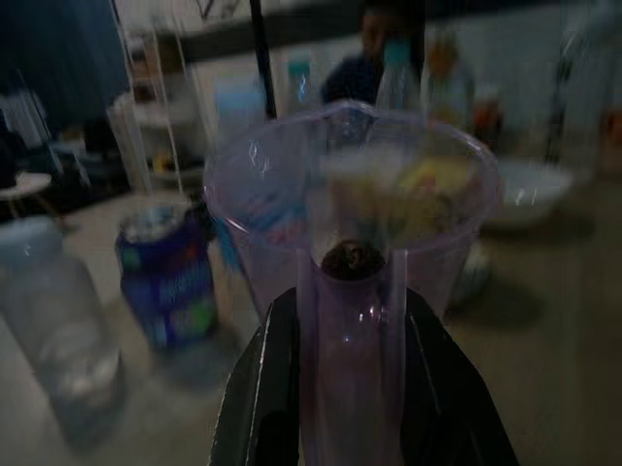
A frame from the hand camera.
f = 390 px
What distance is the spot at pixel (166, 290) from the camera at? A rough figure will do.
Depth: 13 inches.
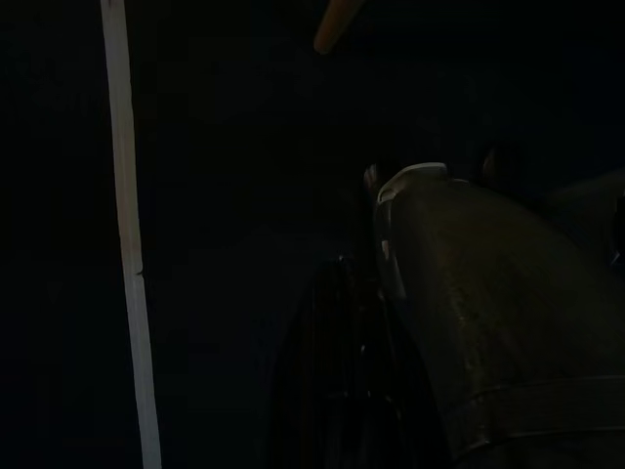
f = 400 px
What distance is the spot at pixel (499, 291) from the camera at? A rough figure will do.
Depth: 4 inches.
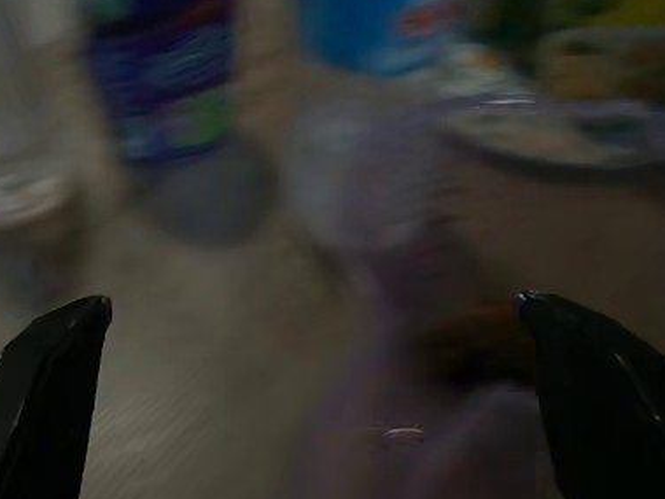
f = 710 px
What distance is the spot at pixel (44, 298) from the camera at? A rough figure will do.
Depth: 11 inches.
